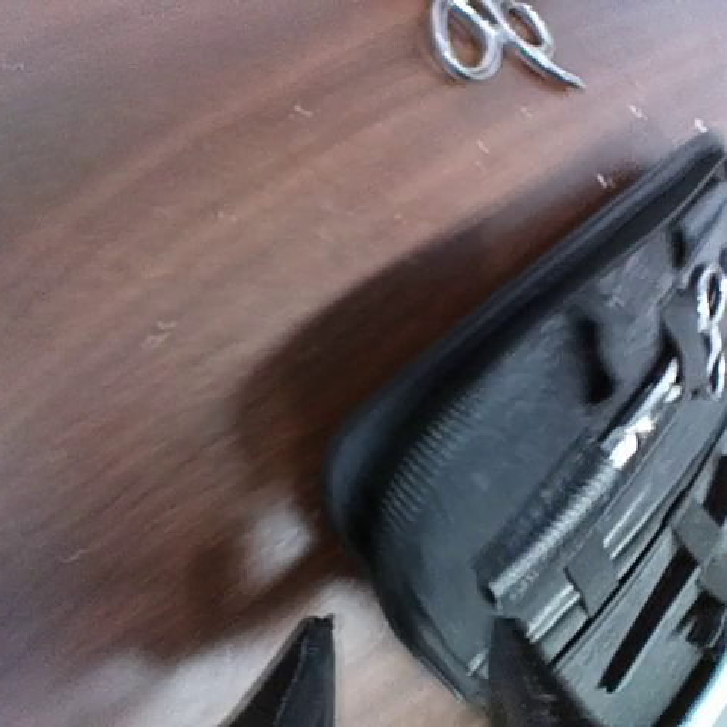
Pick whichever of the black case at (561,476) and the scissors at (482,18) is closer to the fingertips. Answer in JSON.
=> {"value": "black case"}
